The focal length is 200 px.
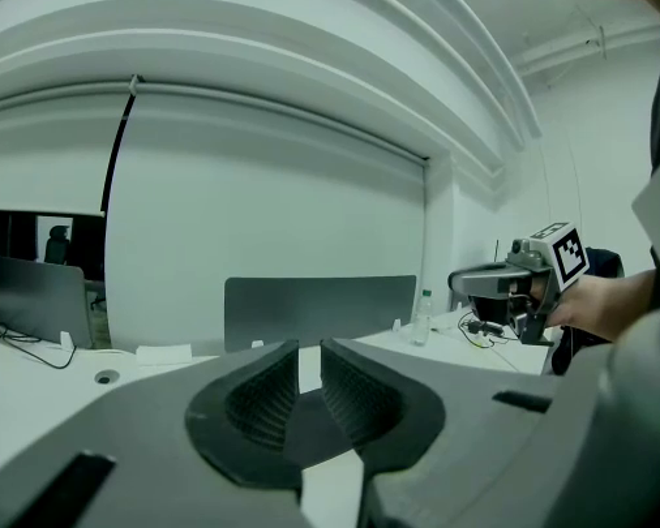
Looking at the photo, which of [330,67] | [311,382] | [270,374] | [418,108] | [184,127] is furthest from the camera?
[418,108]

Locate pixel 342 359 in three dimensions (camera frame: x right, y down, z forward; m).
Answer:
(0.007, 0.047, 0.093)

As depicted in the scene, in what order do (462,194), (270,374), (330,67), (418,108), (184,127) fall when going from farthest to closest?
(462,194) → (418,108) → (330,67) → (184,127) → (270,374)

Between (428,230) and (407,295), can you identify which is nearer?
(407,295)

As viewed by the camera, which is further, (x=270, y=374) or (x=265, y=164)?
(x=265, y=164)

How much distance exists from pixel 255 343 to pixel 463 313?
1221 mm

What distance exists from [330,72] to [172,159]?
787mm

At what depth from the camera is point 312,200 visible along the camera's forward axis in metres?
0.907

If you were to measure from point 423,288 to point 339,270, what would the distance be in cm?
71.6

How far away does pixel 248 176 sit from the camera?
74.4 cm

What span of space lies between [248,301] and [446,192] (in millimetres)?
1370

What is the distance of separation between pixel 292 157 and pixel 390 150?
2.227ft

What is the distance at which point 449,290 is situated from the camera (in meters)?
1.215

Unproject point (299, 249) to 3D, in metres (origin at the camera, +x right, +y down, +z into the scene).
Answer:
(-0.141, -0.066, 0.903)

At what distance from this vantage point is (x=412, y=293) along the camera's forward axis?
919 millimetres

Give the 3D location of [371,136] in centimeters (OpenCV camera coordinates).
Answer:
(25.7, -74.0, 101.3)

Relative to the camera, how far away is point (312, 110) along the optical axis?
0.824 meters

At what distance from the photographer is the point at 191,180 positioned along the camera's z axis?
0.630 m

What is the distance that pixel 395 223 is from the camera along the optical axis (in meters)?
1.204

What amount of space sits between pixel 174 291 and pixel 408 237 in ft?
4.396

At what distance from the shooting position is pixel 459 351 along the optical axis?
0.690m

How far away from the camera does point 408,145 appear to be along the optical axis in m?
1.140
